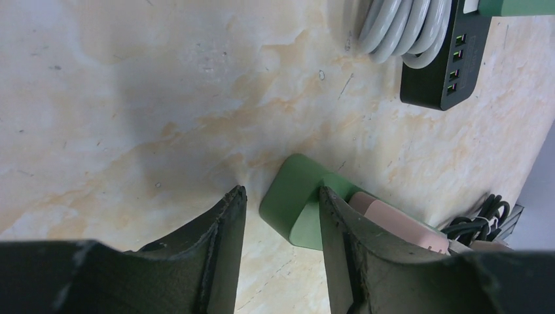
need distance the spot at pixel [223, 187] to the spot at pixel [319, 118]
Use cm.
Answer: 6.9 cm
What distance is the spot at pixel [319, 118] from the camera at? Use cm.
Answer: 16.9 cm
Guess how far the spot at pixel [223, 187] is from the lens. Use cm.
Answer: 14.7 cm
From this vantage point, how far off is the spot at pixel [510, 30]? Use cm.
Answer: 28.1 cm
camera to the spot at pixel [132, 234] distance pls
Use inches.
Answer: 5.0 in
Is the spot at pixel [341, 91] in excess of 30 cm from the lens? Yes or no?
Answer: No
